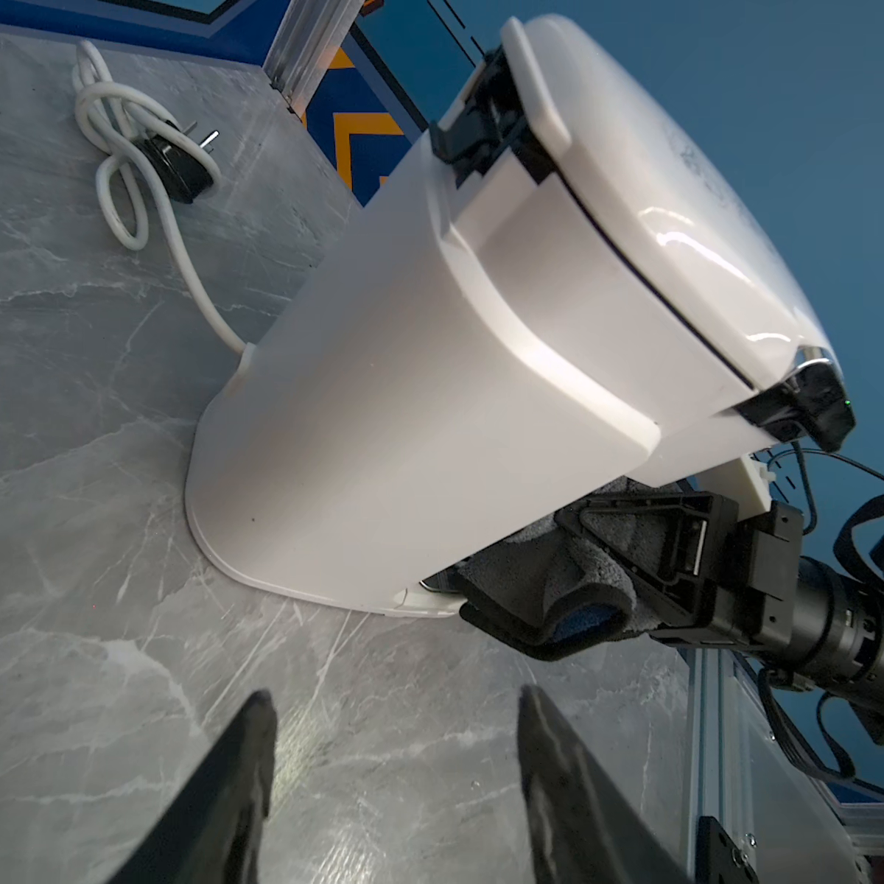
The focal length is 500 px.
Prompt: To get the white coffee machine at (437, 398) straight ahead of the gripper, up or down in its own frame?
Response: up

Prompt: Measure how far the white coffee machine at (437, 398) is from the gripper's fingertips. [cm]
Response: approx. 9 centimeters

